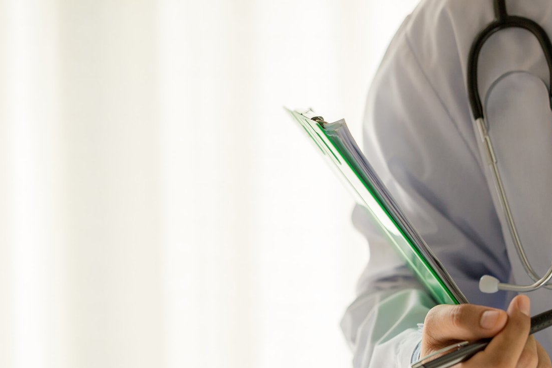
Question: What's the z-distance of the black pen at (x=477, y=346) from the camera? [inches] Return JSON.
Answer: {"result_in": 19.5}

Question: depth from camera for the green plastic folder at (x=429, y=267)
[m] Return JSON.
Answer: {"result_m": 0.529}

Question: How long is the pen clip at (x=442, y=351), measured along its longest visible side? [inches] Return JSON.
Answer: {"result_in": 1.5}

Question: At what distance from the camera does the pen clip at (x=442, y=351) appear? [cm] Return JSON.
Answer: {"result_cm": 49.7}

